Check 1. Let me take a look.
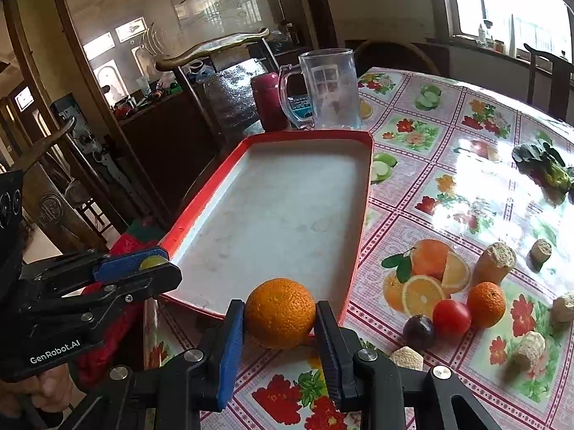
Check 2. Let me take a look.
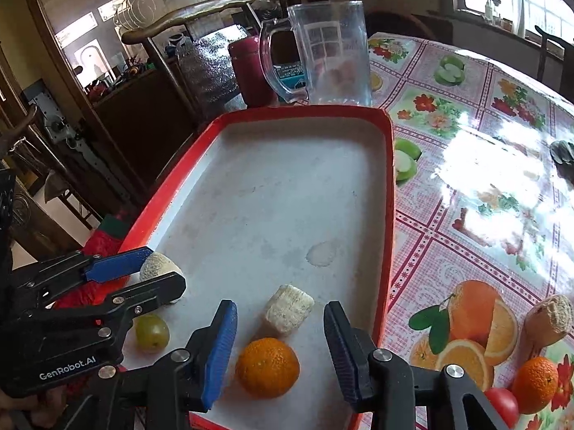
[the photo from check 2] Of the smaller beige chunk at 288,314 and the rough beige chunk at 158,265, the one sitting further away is the rough beige chunk.
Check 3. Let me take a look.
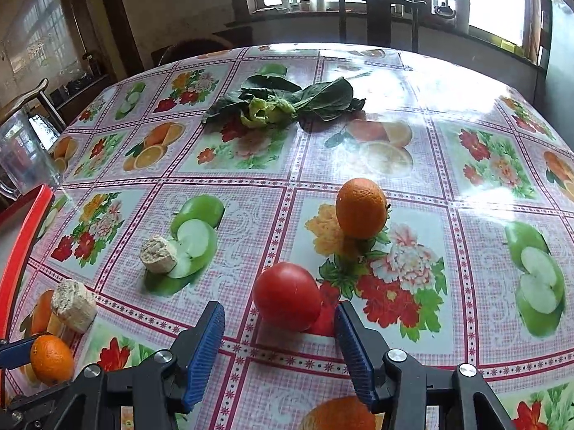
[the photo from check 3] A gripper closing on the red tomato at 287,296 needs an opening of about 30 millimetres.
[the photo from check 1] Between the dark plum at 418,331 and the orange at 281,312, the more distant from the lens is the dark plum.
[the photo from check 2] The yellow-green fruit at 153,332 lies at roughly 149 millimetres from the camera.
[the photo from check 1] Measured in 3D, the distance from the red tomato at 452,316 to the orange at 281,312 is 130 millimetres.
